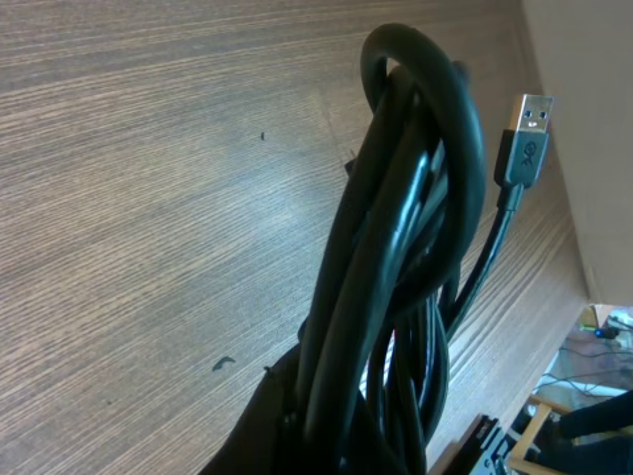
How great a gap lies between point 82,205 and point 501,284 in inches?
20.52

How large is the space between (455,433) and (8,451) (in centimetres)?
44.9

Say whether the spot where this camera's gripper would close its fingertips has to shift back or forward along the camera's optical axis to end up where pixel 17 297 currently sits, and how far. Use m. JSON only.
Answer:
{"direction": "forward", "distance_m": 0.150}

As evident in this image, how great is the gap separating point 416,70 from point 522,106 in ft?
0.304

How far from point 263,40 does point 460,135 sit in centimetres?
33.6

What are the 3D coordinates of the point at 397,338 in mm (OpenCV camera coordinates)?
(21, 26, 112)

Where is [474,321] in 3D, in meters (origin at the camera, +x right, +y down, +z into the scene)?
(0.199, 0.106, 0.543)

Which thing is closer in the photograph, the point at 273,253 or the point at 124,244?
the point at 124,244

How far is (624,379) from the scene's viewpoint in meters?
2.170

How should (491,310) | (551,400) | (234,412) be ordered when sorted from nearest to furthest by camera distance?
(234,412)
(491,310)
(551,400)

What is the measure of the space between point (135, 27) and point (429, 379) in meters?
0.301

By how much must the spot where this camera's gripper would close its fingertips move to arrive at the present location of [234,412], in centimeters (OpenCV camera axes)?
(-6.2, 10.1, 23.4)

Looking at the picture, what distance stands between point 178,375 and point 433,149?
0.284 m

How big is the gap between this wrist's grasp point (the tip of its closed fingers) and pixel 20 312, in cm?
22.8

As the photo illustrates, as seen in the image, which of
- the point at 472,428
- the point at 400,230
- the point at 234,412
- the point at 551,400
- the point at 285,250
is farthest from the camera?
the point at 551,400

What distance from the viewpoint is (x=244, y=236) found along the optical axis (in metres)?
0.342

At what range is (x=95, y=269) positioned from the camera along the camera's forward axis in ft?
0.894

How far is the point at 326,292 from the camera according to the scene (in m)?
0.075

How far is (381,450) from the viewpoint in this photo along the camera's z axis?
0.060 metres

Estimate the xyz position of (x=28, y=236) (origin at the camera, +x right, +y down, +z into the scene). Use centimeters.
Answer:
(-17.2, 0.0, 25.0)

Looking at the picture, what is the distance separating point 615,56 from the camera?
0.610 m

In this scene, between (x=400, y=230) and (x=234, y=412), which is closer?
(x=400, y=230)

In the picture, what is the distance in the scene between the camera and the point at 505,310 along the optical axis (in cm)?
59.3

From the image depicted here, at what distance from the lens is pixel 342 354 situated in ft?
0.228

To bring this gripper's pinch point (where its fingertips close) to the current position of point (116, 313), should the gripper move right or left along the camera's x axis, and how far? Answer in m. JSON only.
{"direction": "left", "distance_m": 0.130}

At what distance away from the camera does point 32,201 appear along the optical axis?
9.92 inches

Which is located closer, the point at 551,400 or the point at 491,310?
the point at 491,310
